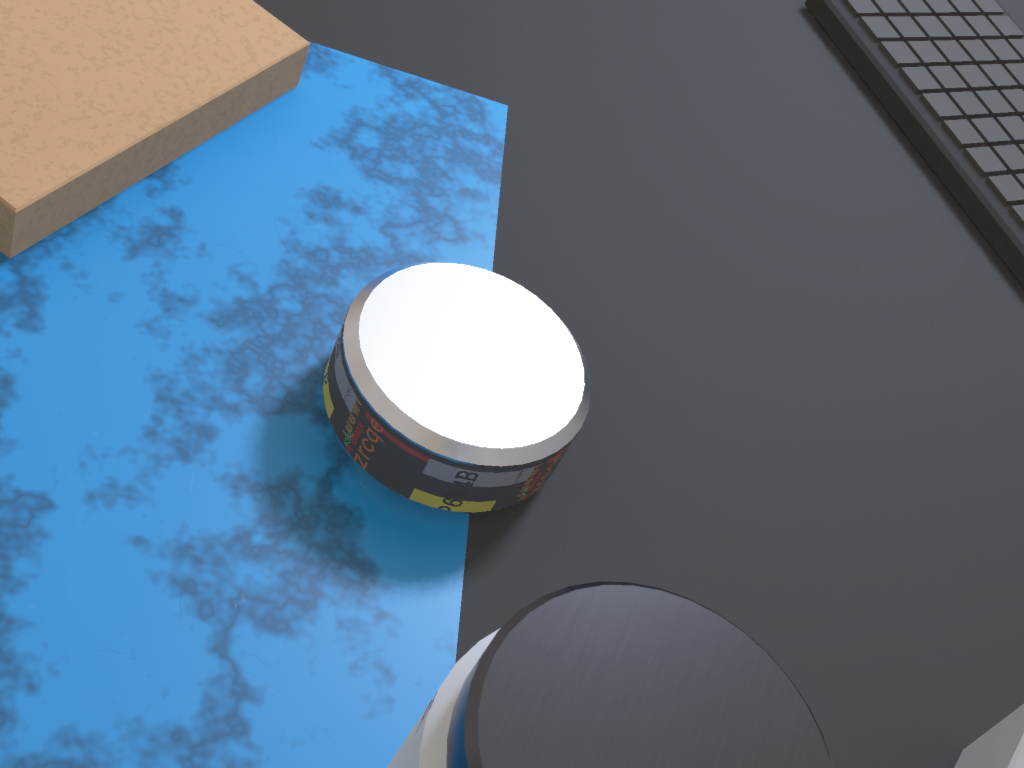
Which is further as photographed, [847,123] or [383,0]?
[847,123]

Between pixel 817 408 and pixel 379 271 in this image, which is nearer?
pixel 379 271

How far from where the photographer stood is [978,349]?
0.617 metres

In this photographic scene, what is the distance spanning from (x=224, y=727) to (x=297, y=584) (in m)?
0.052

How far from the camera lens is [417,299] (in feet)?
1.544

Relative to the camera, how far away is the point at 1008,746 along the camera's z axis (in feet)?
1.421

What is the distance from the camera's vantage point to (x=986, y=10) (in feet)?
2.560

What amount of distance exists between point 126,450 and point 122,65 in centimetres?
15.3

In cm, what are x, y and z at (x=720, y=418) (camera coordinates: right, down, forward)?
(7.8, 1.3, 53.7)

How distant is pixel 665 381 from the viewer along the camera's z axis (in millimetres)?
539

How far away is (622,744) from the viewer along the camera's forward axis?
27.3 centimetres

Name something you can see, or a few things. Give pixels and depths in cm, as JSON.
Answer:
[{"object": "can", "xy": [455, 387], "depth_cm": 45.2}]

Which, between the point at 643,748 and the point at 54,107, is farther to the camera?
the point at 54,107

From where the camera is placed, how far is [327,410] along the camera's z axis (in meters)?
0.467

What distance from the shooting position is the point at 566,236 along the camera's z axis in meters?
0.571

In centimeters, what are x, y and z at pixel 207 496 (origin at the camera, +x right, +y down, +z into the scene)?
(-9.3, 3.4, 43.8)

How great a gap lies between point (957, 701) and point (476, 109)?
30.0 centimetres

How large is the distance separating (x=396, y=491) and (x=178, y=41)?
0.195 metres
